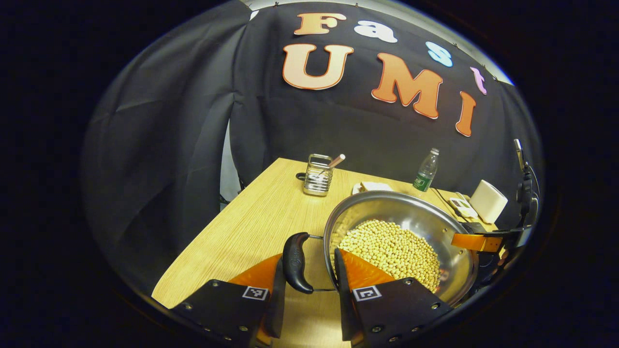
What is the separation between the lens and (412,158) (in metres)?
0.639

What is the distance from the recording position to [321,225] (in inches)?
12.11

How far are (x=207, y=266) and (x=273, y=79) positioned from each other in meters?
0.811

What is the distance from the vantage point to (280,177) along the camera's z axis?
0.474 m

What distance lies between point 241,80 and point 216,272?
2.739 ft

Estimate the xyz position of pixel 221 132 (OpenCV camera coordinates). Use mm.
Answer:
(-411, -228, 609)

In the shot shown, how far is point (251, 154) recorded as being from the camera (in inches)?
30.58

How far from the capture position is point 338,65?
1.657ft

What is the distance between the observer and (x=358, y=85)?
542 millimetres

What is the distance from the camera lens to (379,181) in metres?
0.602

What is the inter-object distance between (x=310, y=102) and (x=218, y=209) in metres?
0.757

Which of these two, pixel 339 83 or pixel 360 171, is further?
pixel 360 171

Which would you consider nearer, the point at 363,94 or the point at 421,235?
the point at 421,235

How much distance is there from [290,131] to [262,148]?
20.0 centimetres

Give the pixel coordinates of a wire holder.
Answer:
[318, 175]

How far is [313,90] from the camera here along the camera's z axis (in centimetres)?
59.5

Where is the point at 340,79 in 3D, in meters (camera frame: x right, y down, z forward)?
(0.133, -0.480, 0.541)
